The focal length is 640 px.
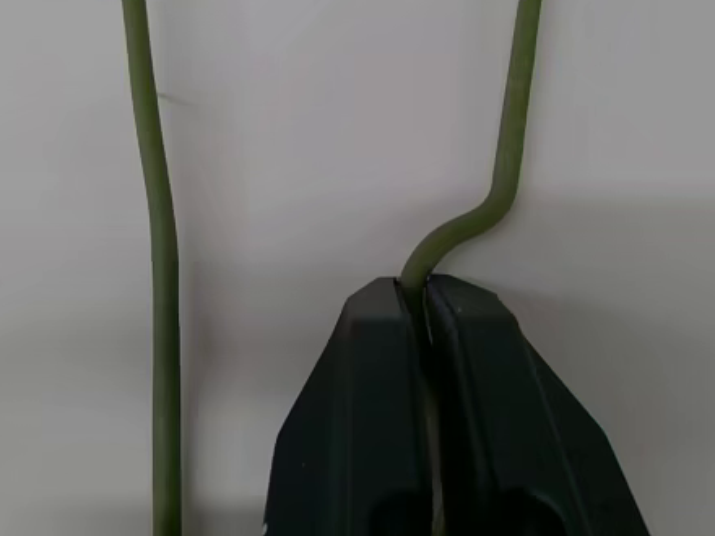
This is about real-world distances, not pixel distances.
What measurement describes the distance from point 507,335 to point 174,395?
51mm

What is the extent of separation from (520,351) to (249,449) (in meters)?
0.05

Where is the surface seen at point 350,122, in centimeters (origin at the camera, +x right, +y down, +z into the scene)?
(-0.1, -2.4, 10.7)

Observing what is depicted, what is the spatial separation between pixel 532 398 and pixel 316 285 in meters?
0.04

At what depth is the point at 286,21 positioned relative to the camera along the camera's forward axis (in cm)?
10.9

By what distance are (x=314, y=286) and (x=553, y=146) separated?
0.147 ft

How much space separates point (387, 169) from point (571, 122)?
31 millimetres

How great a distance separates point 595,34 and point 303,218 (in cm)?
5.8

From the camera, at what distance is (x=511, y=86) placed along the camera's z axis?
105 mm

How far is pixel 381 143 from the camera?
0.11 metres

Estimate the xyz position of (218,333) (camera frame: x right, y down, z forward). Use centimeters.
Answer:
(-2.1, 1.0, 10.0)

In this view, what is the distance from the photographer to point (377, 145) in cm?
10.6

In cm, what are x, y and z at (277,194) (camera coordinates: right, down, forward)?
(-1.3, -1.2, 10.5)

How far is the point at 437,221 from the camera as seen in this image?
0.10m

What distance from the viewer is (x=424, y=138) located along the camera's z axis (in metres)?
0.11

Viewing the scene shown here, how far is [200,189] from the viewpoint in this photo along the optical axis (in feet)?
0.34

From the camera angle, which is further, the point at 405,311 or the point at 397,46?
the point at 397,46

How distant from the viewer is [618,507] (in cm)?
6.1

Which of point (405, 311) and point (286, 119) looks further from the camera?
point (286, 119)

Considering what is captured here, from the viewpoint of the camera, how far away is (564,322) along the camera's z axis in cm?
10.0
